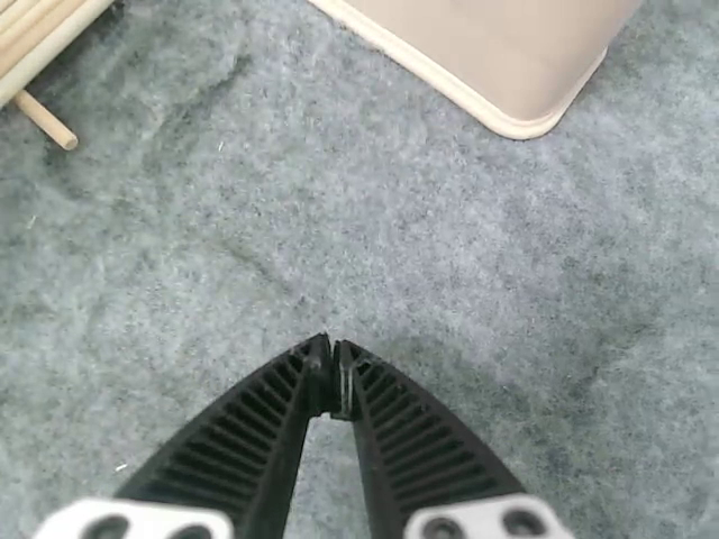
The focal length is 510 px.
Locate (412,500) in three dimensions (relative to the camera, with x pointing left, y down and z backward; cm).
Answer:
(-0.7, 3.7, -8.2)

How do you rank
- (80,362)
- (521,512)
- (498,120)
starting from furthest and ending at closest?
1. (498,120)
2. (80,362)
3. (521,512)

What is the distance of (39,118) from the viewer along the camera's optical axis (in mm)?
164

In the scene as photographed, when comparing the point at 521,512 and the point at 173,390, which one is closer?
the point at 521,512

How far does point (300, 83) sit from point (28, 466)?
0.146 meters

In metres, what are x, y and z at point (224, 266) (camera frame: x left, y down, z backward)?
(0.047, -0.001, -0.161)

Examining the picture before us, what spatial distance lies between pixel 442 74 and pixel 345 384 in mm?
123

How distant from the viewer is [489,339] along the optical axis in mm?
166

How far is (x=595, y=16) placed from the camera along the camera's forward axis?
0.135 metres

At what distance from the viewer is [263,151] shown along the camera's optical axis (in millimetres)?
175

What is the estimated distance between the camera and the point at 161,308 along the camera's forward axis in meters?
0.154

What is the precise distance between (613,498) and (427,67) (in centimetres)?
15.7

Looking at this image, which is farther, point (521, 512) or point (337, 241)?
point (337, 241)

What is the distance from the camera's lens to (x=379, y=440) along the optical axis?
0.315ft

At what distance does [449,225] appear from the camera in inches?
6.94

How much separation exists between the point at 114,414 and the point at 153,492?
0.237 feet

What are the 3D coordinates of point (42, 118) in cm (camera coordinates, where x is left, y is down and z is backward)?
(10.6, -4.9, -16.4)

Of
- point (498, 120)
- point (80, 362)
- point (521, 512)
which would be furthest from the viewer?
point (498, 120)

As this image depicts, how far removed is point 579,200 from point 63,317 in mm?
174

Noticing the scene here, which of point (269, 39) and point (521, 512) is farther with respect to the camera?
point (269, 39)

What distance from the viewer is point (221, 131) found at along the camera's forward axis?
0.175 meters

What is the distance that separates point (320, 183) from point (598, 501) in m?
0.133

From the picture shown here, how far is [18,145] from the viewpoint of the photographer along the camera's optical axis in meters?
0.163
